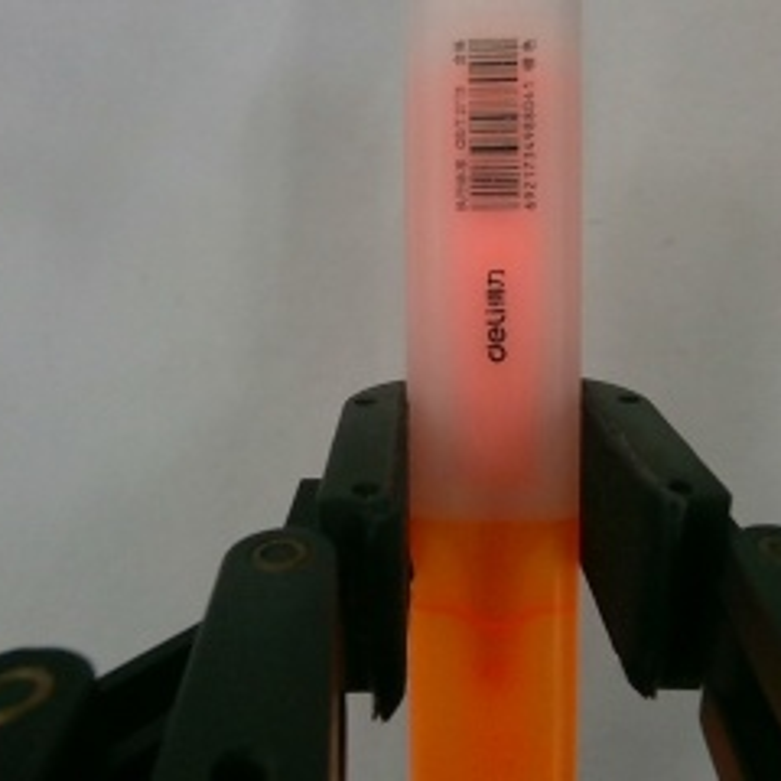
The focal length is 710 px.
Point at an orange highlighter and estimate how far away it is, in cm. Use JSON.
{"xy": [493, 109], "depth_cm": 8.1}
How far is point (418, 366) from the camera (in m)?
0.084
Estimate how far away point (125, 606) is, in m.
0.133
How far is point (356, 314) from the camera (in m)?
0.139
